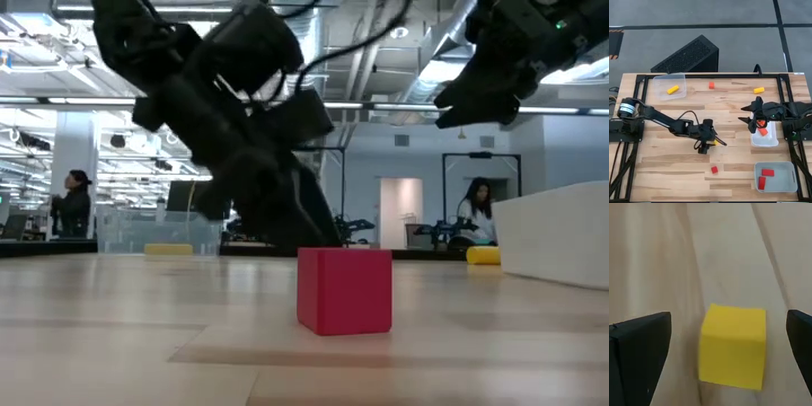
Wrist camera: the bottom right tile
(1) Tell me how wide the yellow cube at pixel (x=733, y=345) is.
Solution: ~0.031 m.
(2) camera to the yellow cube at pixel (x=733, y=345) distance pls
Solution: ~0.106 m.
